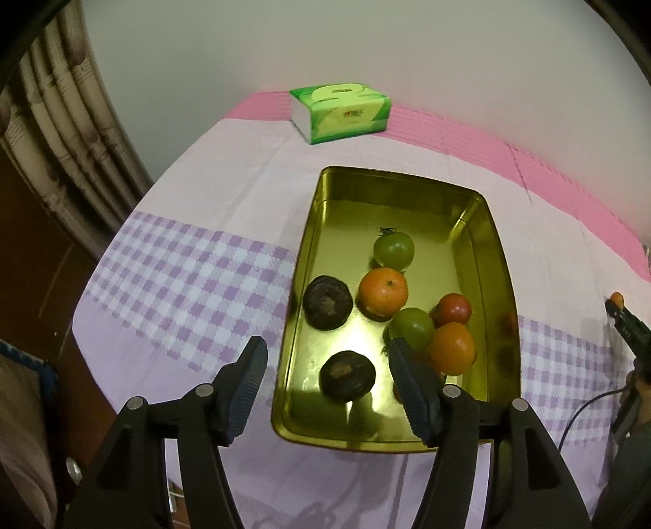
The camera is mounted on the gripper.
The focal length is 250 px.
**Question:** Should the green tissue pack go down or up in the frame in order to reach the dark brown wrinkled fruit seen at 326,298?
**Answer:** Down

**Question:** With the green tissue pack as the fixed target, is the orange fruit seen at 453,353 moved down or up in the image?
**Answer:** Up

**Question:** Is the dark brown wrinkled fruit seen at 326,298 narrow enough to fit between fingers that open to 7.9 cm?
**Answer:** Yes

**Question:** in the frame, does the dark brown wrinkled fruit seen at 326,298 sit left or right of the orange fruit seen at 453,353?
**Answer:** Left

